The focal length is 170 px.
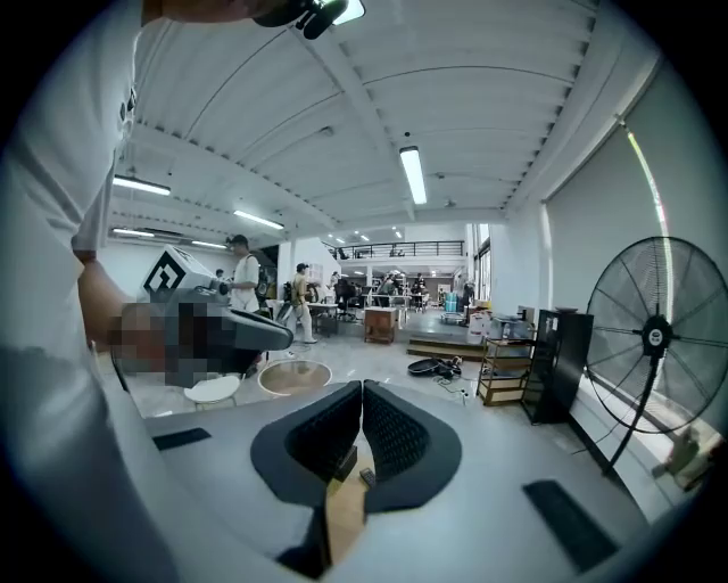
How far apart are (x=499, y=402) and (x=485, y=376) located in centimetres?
70.9

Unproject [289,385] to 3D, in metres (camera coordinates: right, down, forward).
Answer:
(-0.721, 0.863, 1.425)

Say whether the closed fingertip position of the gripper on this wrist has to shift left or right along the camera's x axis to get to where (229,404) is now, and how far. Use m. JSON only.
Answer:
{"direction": "left", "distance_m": 1.355}

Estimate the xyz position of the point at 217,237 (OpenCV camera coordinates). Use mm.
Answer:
(-4469, -1719, 4064)

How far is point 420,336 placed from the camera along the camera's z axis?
11.760 ft

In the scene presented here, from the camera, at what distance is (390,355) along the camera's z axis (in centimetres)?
300.8

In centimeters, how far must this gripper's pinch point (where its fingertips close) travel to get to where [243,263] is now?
242.6

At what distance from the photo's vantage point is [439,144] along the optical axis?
1.548m

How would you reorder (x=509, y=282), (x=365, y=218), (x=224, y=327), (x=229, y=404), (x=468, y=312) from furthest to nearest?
(x=468, y=312), (x=365, y=218), (x=509, y=282), (x=229, y=404), (x=224, y=327)

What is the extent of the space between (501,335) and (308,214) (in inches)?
160.24

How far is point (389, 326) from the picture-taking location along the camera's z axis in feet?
11.865

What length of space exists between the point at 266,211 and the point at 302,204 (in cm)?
97.4

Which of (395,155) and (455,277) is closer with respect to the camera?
(395,155)

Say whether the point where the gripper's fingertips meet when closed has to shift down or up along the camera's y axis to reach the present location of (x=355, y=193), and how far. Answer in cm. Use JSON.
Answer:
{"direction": "up", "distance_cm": 185.7}

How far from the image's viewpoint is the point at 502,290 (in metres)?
3.249

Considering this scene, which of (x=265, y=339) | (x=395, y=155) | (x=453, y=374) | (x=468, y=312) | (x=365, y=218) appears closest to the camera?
(x=265, y=339)

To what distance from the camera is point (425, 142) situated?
1.561m

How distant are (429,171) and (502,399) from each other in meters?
3.072

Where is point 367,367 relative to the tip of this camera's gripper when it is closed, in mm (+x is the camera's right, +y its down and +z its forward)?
(42, 1076, 2414)

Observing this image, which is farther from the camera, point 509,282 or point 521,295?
point 509,282

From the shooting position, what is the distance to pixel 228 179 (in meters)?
1.944

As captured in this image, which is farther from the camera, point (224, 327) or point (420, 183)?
point (420, 183)

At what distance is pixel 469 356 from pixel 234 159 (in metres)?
4.815

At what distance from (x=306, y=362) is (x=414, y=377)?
1502mm

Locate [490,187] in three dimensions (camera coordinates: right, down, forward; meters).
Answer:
(2.080, -1.779, 2.184)

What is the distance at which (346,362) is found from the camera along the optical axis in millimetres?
2654

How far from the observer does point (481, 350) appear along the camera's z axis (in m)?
2.872
